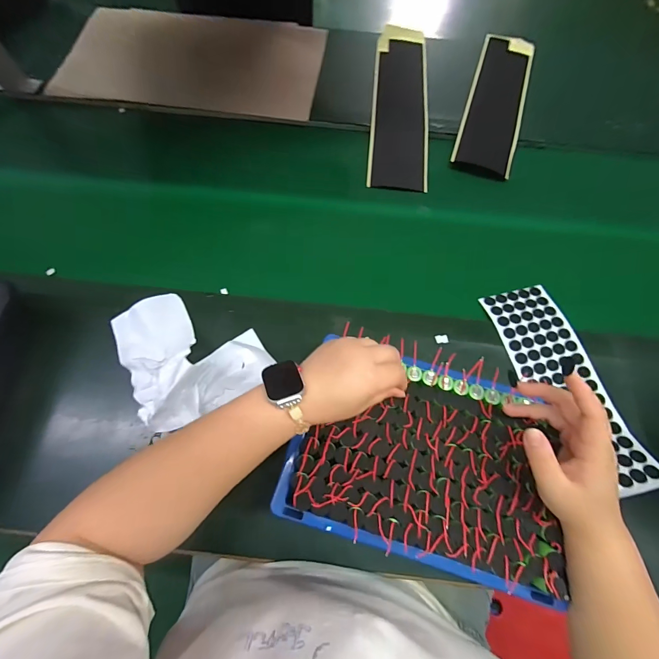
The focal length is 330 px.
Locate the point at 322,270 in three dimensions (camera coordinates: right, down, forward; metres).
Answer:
(-0.018, -0.165, 0.935)

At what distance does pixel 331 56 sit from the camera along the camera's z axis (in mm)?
1075

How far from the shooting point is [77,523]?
0.819 feet

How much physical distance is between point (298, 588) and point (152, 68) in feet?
3.191

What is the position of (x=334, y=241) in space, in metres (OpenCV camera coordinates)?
(0.014, -0.244, 0.917)

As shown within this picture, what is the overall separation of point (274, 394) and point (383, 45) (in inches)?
34.96

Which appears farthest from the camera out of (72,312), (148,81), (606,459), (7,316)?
(148,81)

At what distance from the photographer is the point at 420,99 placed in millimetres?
704

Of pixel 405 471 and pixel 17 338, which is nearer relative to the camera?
pixel 405 471

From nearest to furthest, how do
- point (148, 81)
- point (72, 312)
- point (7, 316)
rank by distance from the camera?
point (7, 316) < point (72, 312) < point (148, 81)

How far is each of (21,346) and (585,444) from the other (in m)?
0.655

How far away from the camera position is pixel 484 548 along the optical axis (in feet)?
1.064

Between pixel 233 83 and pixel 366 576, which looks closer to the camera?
pixel 366 576

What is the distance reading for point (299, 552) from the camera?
0.403m

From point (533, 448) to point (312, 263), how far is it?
0.729 meters

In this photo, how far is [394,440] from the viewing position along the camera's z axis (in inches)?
14.41

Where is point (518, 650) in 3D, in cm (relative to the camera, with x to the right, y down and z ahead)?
(34.1, 58.0, 60.0)

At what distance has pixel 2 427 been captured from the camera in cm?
43.5

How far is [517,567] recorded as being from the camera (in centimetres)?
31.7

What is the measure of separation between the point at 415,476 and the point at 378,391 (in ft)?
0.358

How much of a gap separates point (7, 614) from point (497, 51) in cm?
117.7

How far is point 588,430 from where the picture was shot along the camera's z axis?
0.283 meters

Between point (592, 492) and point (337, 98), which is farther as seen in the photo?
point (337, 98)
